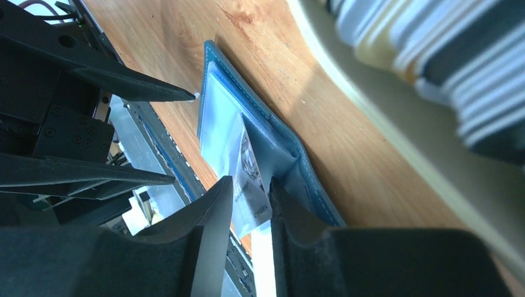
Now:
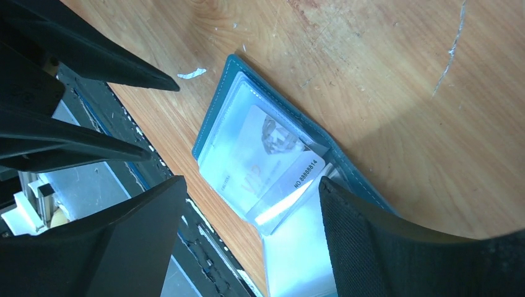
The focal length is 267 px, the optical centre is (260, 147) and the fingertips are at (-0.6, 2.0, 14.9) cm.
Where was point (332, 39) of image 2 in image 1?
[269, 52]
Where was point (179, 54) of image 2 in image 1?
[182, 80]
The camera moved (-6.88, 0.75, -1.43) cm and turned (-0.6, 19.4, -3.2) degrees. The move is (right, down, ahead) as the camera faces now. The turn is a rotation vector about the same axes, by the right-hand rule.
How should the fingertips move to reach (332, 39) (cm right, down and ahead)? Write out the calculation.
In image 1: (269, 52)
Lens distortion: small
With the camera's turn undone = (269, 52) rotated by (0.6, -19.4, 3.2) degrees = (182, 43)
Disparity in x = 182 − 332 = -150 px
Pixels from centre = 182 − 260 = -78 px
Depth = (focal length × move right − pixels from centre × move ahead) / disparity = (267 × (-6.88) − (-78) × (-1.43)) / (-150) = (-1836.96 − 111.54) / (-150) = -1948.5 / (-150) = 13.0 cm
Right of the camera = (x − centre x) × depth / focal length = (332 − 260) × 13.0 / 267 = 3.5 cm
Down from the camera = (y − centre y) × depth / focal length = (39 − 147) × 13.0 / 267 = -5.3 cm
From the fingertips = (right, down, depth) − fingertips = (3.5, -5.3, 13.0) − (-0.6, 2.0, 14.9) = (4.1, -7.3, -1.9) cm
Between the fingers? no
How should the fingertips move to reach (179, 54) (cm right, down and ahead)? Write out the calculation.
In image 1: (182, 80)
Lens distortion: small
With the camera's turn undone = (182, 80) rotated by (0.6, -19.4, 3.2) degrees = (73, 57)
Disparity in x = 73 − 179 = -106 px
Pixels from centre = 73 − 260 = -187 px
Depth = (focal length × move right − pixels from centre × move ahead) / disparity = (267 × (-6.88) − (-187) × (-1.43)) / (-106) = (-1836.96 − 267.41) / (-106) = -2104.37 / (-106) = 19.9 cm
Right of the camera = (x − centre x) × depth / focal length = (179 − 260) × 19.9 / 267 = -6.0 cm
Down from the camera = (y − centre y) × depth / focal length = (54 − 147) × 19.9 / 267 = -6.9 cm
From the fingertips = (right, down, depth) − fingertips = (-6.0, -6.9, 19.9) − (-0.6, 2.0, 14.9) = (-5.4, -8.9, 5.0) cm
Between the fingers? no
